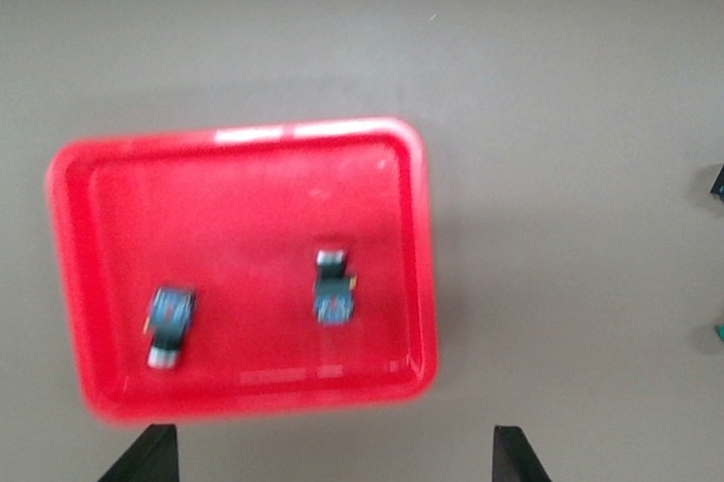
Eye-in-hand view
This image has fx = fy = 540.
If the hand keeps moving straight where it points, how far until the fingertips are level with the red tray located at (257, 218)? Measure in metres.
0.346
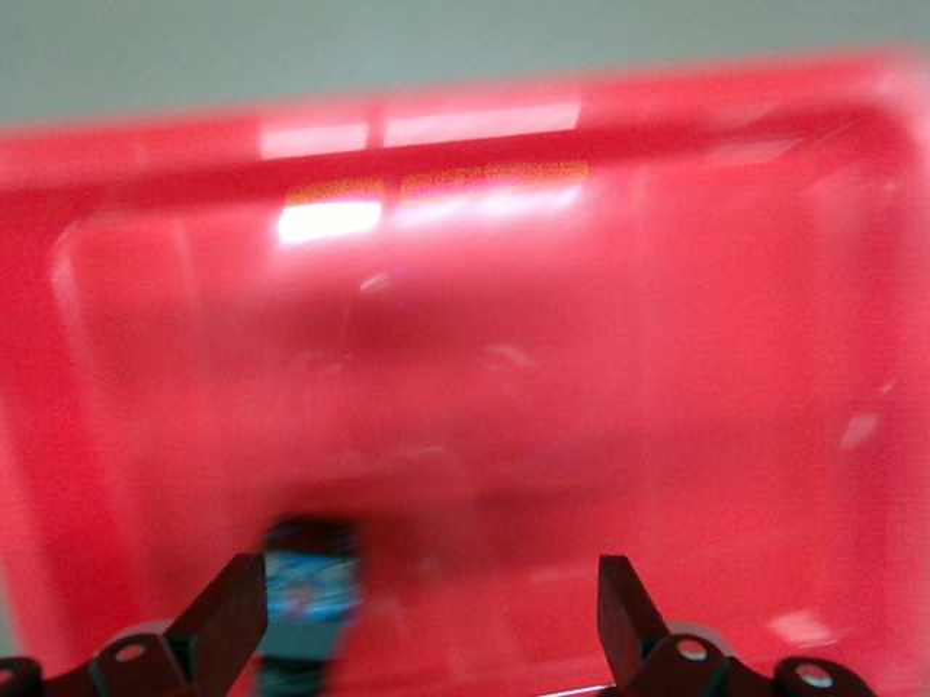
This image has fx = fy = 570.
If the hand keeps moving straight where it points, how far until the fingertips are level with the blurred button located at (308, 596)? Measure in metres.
0.028
